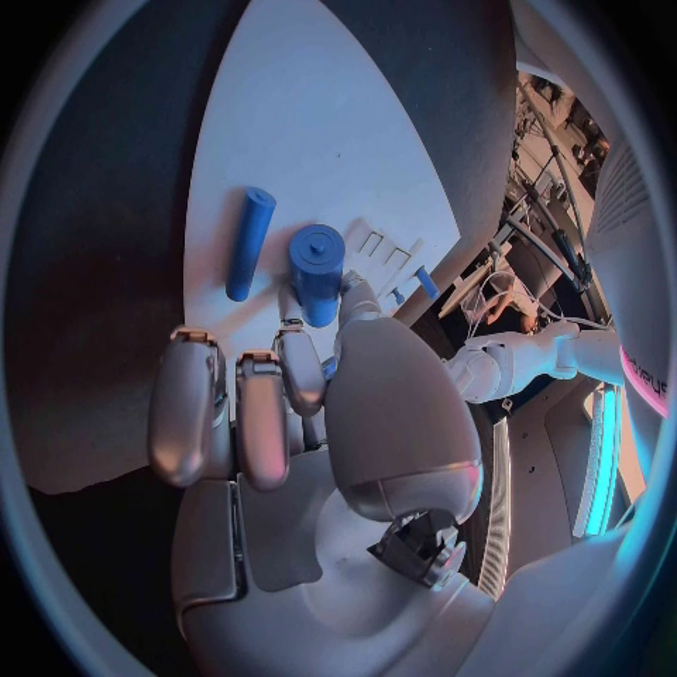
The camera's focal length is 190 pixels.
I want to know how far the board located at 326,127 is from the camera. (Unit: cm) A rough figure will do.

7 centimeters

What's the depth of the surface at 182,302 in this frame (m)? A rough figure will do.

0.09 meters

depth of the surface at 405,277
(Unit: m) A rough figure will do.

0.26 meters

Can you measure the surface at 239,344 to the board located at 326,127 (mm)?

147 millimeters

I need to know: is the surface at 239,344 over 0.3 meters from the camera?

No

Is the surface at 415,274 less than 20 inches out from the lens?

Yes

